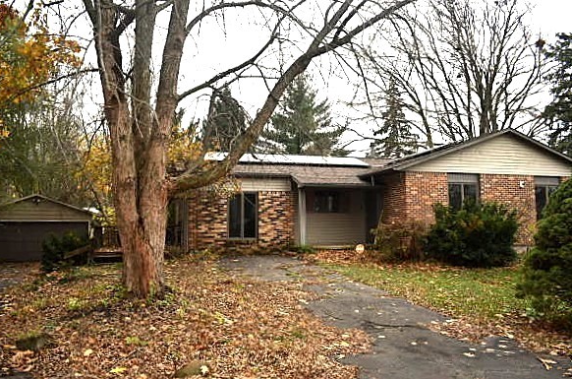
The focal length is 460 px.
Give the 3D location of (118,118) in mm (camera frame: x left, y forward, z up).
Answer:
(2650, 7313, 1119)

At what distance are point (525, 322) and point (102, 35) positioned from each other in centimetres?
811

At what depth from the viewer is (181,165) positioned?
629 inches

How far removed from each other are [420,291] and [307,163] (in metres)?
10.6

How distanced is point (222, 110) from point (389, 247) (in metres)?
8.23

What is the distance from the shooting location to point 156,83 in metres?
8.20

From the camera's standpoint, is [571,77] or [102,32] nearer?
[102,32]

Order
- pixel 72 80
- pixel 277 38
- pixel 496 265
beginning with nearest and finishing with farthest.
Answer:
pixel 72 80
pixel 277 38
pixel 496 265

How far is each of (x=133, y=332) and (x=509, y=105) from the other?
2584 centimetres

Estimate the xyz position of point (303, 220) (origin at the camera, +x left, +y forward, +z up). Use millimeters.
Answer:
(-632, 17105, -1121)

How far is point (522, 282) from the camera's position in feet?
24.7

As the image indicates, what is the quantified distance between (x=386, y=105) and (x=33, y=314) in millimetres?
7256

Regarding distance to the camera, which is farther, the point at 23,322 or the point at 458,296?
the point at 458,296

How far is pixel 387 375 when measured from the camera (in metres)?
5.15

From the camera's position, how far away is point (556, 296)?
7.15 meters

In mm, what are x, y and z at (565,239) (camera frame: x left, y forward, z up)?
(-4194, 7004, -752)

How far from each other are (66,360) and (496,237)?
1312 centimetres

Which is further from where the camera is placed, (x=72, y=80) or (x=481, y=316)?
(x=481, y=316)

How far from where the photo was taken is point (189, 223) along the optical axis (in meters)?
16.7

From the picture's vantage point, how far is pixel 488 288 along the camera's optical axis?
10.7 metres

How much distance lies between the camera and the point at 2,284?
467 inches

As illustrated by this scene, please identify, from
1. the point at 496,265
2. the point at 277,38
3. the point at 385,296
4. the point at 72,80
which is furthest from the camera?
the point at 496,265

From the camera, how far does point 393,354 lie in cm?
588
